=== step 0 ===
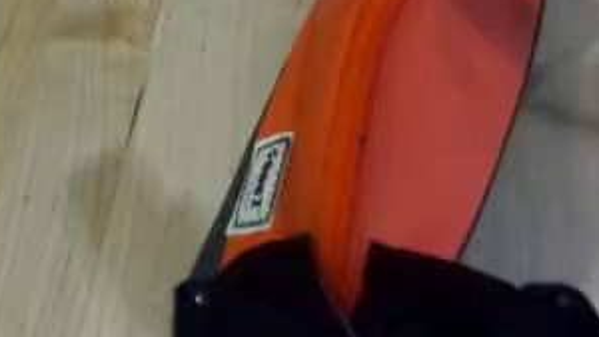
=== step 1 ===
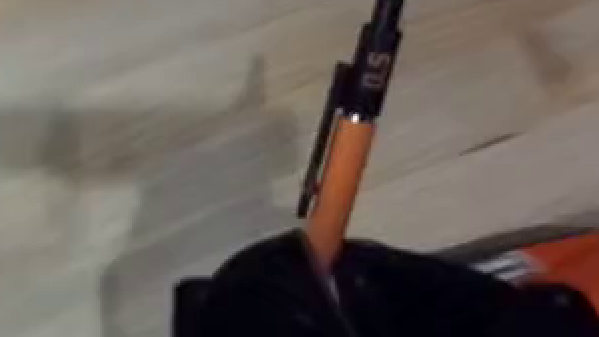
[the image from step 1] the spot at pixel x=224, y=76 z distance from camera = 343mm
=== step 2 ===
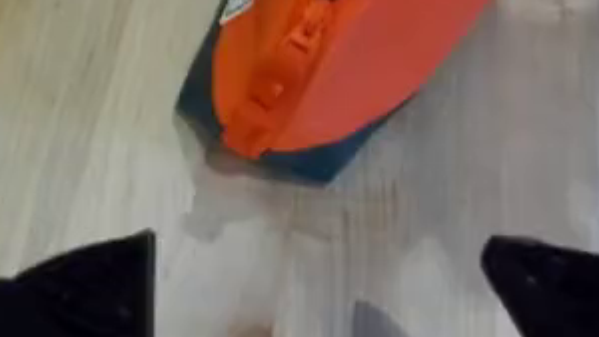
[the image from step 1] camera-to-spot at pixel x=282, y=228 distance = 345mm
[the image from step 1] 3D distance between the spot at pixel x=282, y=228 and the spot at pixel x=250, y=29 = 95mm
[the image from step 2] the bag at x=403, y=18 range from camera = 276mm
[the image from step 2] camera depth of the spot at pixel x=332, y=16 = 254mm
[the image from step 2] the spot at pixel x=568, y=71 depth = 387mm
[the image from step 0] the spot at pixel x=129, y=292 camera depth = 260mm
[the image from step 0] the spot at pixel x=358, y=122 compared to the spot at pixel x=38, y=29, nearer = the spot at pixel x=358, y=122
